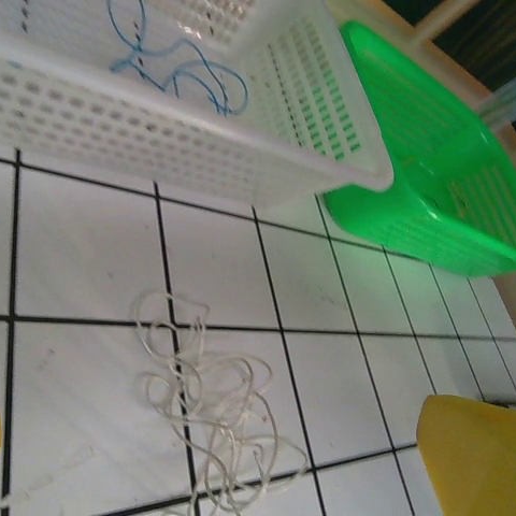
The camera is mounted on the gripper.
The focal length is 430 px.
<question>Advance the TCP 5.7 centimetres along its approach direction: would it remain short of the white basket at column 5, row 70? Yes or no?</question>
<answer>Yes</answer>
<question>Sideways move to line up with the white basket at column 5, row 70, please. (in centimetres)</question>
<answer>Around 8.7 centimetres to the left.</answer>
